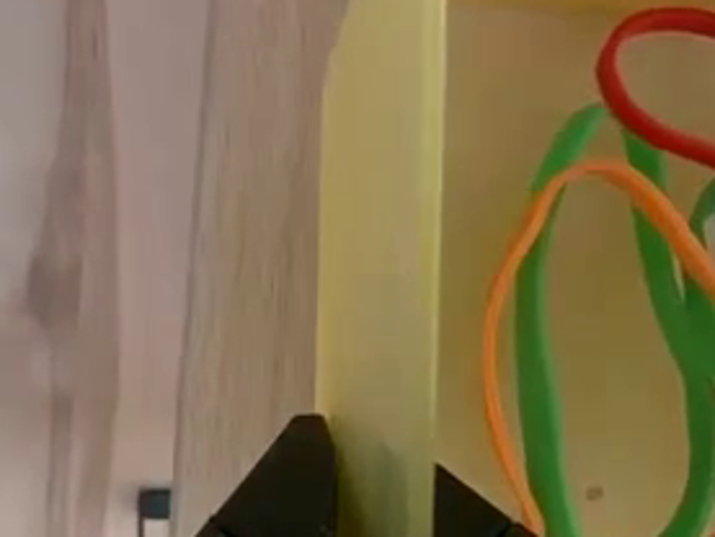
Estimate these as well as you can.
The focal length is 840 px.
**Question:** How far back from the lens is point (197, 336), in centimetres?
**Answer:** 29.6

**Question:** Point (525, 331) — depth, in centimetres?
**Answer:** 15.8

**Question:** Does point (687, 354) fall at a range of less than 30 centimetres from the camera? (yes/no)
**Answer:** Yes.

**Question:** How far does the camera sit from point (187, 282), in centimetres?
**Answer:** 29.5

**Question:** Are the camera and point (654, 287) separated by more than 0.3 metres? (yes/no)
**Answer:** No.

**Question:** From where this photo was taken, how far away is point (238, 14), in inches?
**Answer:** 11.8

